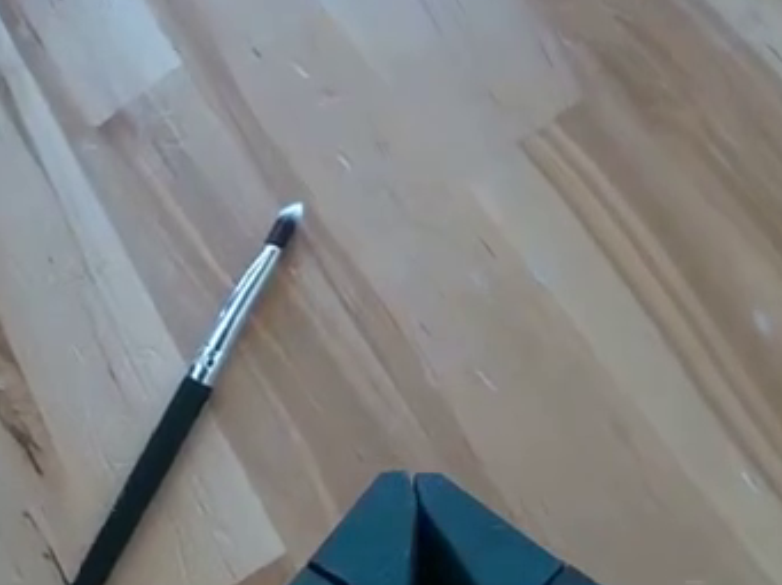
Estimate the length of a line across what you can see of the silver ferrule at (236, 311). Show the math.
True size ≈ 4.0 cm
Edge pixels: (198, 382), (271, 246)
Size in the image = sqrt((271 - 198)^2 + (382 - 246)^2) = 154 px
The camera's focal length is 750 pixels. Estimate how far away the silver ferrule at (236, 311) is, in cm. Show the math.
Depth = focal length * true size / size in the image = 750 * 4.0 / 154 = 19.5 cm
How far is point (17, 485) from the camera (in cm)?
20.4
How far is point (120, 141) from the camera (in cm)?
22.5
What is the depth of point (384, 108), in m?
0.204
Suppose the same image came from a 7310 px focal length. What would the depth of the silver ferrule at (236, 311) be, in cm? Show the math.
Depth = focal length * true size / size in the image = 7310 * 4.0 / 154 = 189.9 cm
